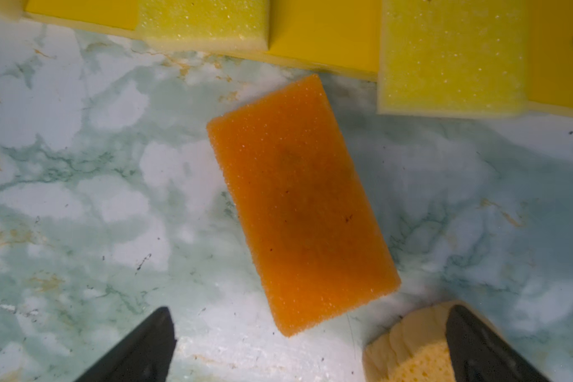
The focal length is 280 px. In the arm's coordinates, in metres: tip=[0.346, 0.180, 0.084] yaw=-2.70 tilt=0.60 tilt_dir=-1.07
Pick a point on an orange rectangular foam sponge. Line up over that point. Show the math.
Orange rectangular foam sponge: at (313, 236)
Going straight down, the gripper lands at: (306, 279)
Offset right in the picture ≈ 0.004 m
Offset up in the picture ≈ 0.021 m
Picture right, in the arm's axes = (cos(yaw), sin(yaw)) = (cos(-2.70), sin(-2.70)) = (-0.904, -0.427)
Picture up, in the arm's axes = (-sin(yaw), cos(yaw)) = (0.427, -0.904)
Move = offset right × picture right + offset up × picture up = 0.004 × (-0.904, -0.427) + 0.021 × (0.427, -0.904) = (0.005, -0.021) m
Goal = tip + move = (0.346, 0.180) + (0.005, -0.021) = (0.351, 0.159) m
Length of the move = √(0.005² + (-0.021)²) = 0.022 m
Already lined up (within 0.02 m)? 0.022 ≥ 0.02, so no
